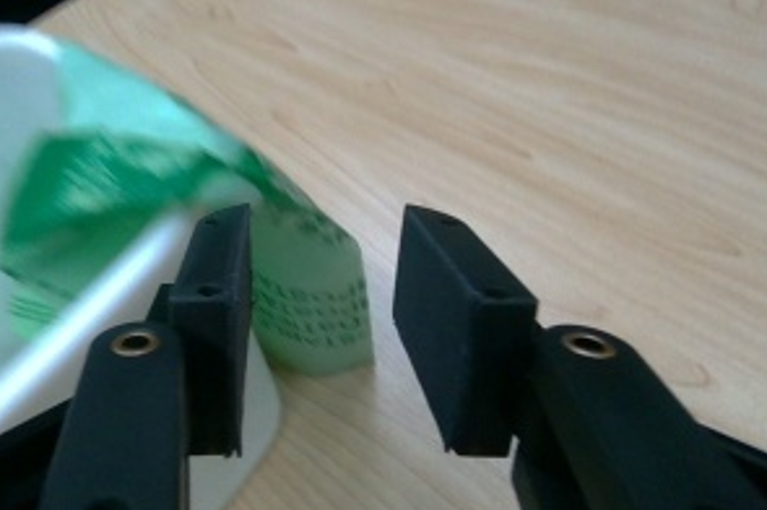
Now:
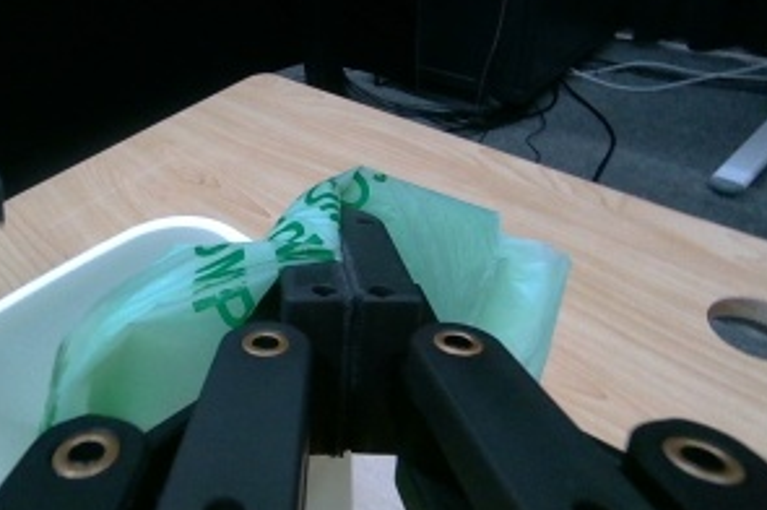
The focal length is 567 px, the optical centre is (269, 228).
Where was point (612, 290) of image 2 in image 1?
[746, 117]
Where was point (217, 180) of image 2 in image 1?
[230, 12]
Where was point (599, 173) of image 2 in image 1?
out of view
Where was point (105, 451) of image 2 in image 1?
on the gripper
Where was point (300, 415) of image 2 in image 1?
on the gripper
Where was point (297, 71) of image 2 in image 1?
out of view
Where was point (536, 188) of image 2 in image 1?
out of view
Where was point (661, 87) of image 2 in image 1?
out of view
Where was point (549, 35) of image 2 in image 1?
out of view
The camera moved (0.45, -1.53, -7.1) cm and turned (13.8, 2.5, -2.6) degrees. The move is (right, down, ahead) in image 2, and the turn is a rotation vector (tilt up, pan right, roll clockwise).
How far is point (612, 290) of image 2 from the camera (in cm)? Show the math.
In image 1: (746, 117)
Lens distortion: small
Corrected for the turn = (746, 117) rotated by (-13.8, -2.5, 2.6) degrees = (701, 276)
Shift in x = 701 - 612 = 89 px
Pixels from centre = 701 - 269 = 432 px
Depth = (focal length * move right - pixels from centre * move ahead) / shift = (567 * 0.45 - 432 * (-7.1)) / 89 = (255.15 - (-3067.2)) / 89 = 3322.35 / 89 = 37.3 cm
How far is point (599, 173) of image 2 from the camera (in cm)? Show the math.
In image 1: out of view, so can't triangulate
Estimated depth: about 143.5 cm
